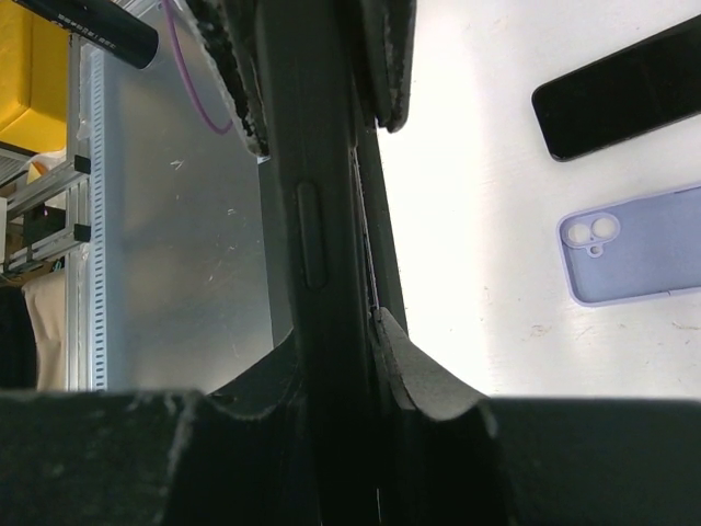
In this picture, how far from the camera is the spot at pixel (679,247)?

11.9 in.

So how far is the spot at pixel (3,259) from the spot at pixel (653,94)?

39.1 in.

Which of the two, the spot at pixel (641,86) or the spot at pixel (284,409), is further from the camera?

The spot at pixel (641,86).

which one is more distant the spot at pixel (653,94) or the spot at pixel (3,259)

The spot at pixel (3,259).

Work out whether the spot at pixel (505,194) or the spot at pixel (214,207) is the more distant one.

The spot at pixel (214,207).

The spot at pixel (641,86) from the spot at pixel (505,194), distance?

4.9 in.

